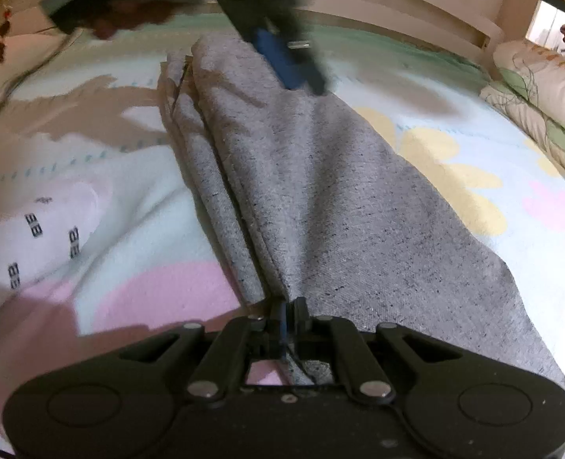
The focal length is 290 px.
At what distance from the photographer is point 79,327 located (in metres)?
0.125

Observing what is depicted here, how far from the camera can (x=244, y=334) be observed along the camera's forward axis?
8.3 cm

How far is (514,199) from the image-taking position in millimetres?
303

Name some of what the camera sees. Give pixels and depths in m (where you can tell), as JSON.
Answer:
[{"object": "pants", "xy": [322, 180], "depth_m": 0.203}, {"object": "pillow", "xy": [551, 93]}]

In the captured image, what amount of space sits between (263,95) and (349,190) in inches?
4.99

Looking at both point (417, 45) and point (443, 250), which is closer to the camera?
point (443, 250)

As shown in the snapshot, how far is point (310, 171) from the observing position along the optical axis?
20.8cm

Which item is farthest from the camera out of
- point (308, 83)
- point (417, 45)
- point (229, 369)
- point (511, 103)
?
point (417, 45)

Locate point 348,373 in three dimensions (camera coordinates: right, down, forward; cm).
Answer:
(1.5, 3.3, 6.1)

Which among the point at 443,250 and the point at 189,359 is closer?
the point at 189,359

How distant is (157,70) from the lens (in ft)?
1.095

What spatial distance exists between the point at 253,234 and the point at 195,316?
0.055 meters

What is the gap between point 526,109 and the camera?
526mm

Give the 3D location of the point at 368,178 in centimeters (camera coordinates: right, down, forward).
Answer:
(6.5, -3.9, 21.2)

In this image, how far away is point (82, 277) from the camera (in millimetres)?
145

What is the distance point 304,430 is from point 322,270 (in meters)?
0.115

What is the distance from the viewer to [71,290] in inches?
5.41

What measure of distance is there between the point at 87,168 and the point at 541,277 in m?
0.450
